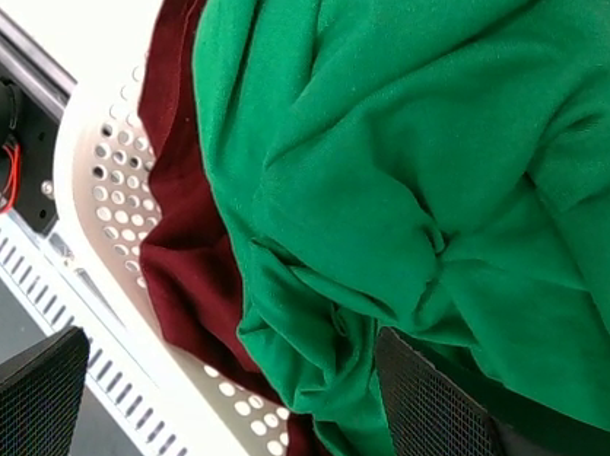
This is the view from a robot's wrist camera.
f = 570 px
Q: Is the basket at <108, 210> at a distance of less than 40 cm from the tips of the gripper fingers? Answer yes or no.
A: Yes
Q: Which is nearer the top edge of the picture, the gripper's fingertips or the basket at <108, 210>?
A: The basket at <108, 210>
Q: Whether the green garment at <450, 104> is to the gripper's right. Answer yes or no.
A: Yes
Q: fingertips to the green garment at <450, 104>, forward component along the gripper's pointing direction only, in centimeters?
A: 4.6
